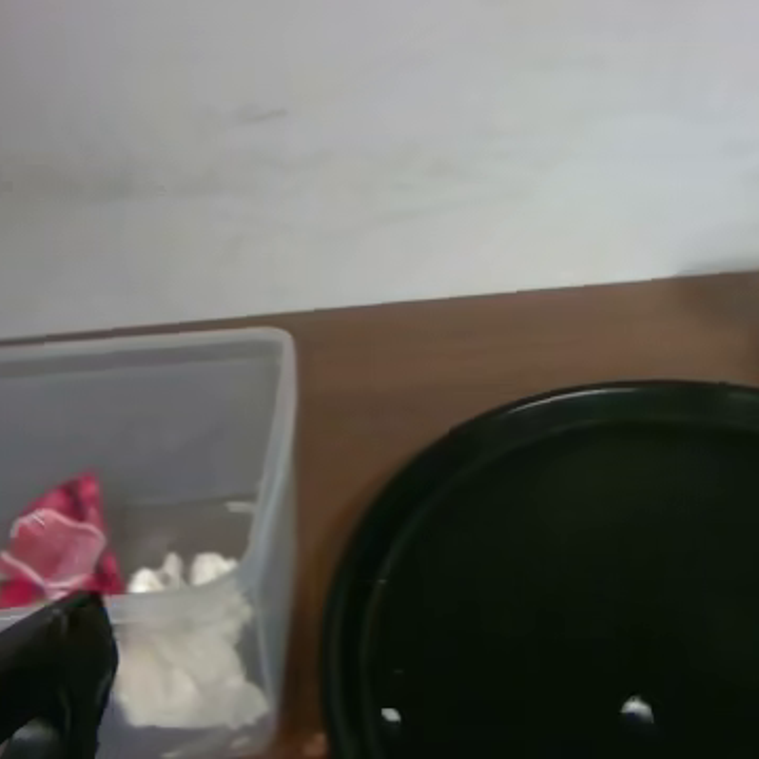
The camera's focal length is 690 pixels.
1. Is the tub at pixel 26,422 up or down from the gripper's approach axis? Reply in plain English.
You'd move down.
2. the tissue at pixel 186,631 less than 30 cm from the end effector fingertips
yes
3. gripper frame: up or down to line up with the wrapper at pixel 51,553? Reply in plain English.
Move down.
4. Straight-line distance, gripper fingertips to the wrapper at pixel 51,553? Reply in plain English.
Roughly 30.9 cm.
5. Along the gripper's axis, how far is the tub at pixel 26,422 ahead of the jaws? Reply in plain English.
Looks like 24.0 cm.
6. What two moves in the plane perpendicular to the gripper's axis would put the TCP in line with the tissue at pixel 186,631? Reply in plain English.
It's 8.3 cm left and 9.5 cm down.
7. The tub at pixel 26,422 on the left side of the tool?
yes
